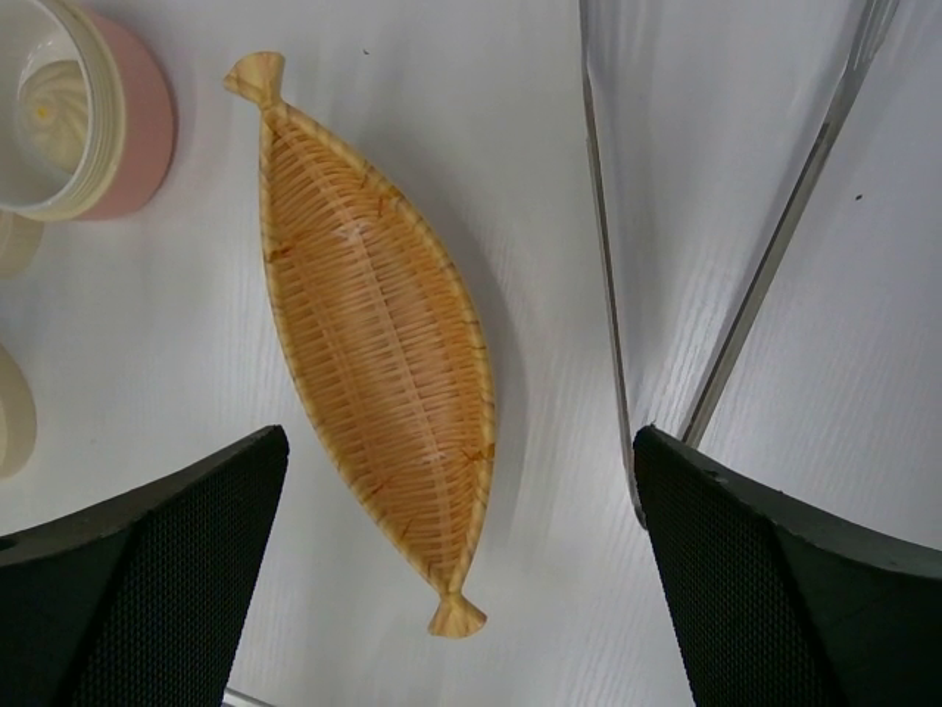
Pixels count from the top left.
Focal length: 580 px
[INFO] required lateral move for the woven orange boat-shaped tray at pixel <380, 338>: Left.
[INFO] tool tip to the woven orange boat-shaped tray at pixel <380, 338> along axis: 5 inches.
